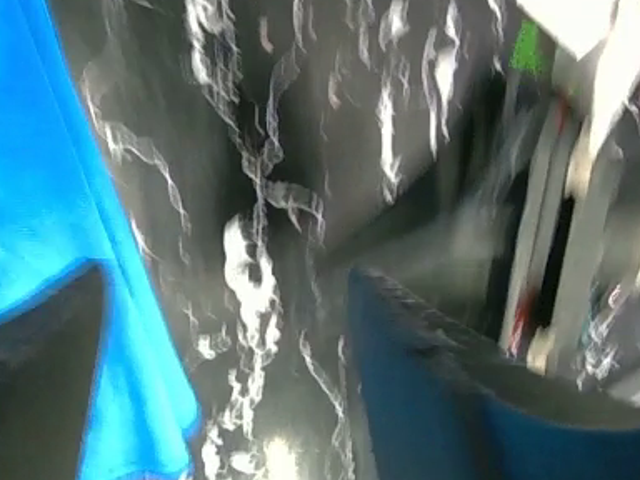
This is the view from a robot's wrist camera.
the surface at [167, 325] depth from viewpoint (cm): 30
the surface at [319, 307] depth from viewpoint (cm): 35
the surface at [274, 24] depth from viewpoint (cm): 30
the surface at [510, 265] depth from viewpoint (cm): 23
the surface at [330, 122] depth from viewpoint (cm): 33
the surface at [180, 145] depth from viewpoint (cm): 28
